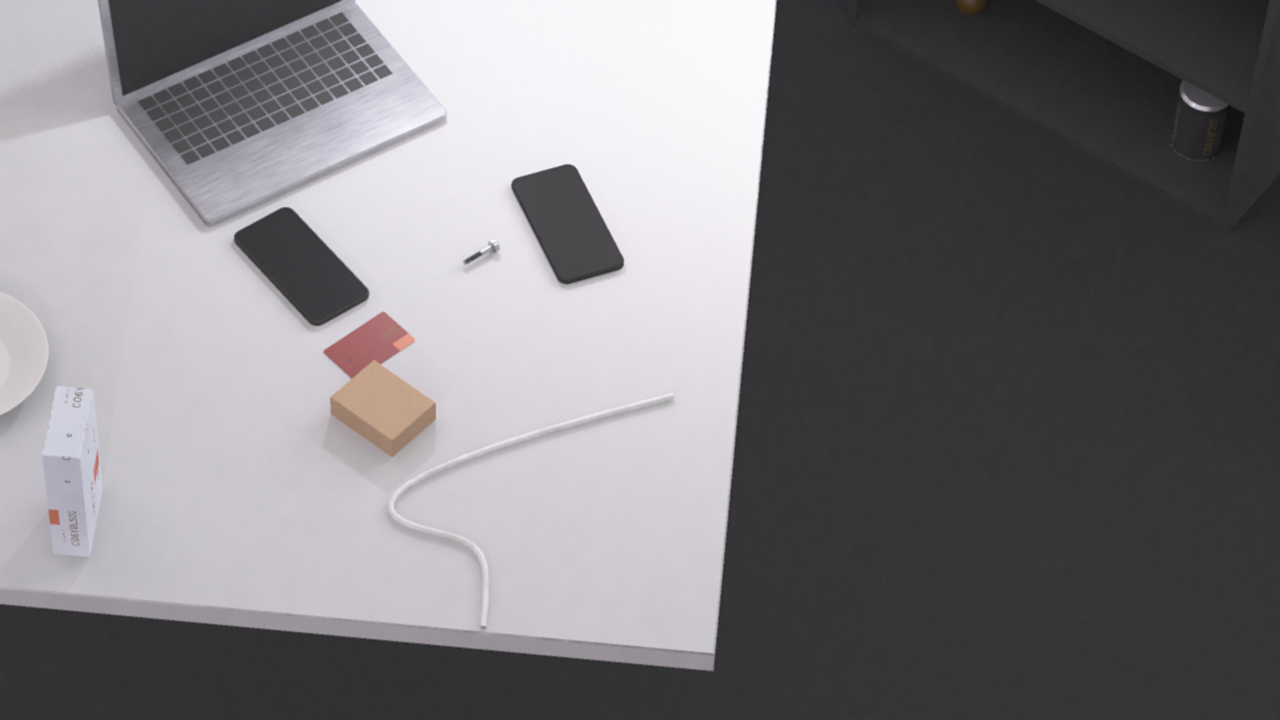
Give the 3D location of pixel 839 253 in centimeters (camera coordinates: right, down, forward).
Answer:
(27.2, -14.5, 588.6)

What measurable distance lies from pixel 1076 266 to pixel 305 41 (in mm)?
1436

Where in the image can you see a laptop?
[258,93]

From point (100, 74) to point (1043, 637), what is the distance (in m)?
1.46

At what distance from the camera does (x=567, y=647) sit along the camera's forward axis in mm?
4370

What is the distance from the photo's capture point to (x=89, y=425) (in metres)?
4.33

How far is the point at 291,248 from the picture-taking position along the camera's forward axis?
183.75 inches

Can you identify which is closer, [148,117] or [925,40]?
[148,117]

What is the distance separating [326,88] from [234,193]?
7.27 inches

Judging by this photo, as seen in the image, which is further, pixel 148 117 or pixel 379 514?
pixel 148 117

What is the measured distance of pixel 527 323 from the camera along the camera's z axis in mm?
4624

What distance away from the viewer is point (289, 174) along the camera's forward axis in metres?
4.73

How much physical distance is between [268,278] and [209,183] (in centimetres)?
14.6

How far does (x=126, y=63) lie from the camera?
4756 millimetres

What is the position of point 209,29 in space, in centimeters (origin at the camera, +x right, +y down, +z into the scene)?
(-47.9, -36.8, 479.7)

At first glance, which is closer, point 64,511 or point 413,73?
point 64,511

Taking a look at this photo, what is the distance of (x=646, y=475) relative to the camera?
4499 mm

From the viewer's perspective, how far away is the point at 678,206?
473.8cm
